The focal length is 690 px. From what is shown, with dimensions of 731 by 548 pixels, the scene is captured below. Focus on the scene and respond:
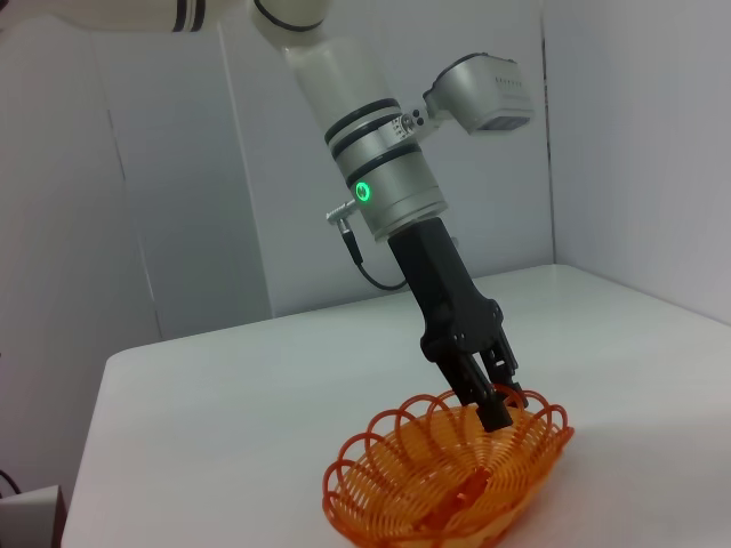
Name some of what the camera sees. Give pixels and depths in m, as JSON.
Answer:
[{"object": "basket", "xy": [451, 485], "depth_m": 0.437}, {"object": "table", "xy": [229, 364], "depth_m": 0.727}]

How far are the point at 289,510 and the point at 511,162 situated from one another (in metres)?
0.597

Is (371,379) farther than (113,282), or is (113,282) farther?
(113,282)

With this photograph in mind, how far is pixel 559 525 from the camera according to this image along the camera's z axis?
40.5 centimetres

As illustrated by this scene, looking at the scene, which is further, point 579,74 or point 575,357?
point 579,74

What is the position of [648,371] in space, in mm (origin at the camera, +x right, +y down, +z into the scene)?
(231, 81, 586)

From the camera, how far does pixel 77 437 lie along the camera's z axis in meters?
1.226

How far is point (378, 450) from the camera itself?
453mm

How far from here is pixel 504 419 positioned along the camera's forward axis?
42.9cm

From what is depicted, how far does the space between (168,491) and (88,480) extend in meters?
0.076

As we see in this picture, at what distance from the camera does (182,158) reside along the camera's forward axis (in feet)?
3.754

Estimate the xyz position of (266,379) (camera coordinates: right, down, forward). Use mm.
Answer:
(-103, 101, 675)

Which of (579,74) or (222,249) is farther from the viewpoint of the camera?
(222,249)

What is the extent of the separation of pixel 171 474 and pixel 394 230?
0.257 metres

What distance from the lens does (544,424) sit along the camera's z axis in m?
0.441

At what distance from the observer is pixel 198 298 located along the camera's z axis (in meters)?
1.209

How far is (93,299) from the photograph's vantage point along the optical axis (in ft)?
3.843

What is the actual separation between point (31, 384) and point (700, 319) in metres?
1.036
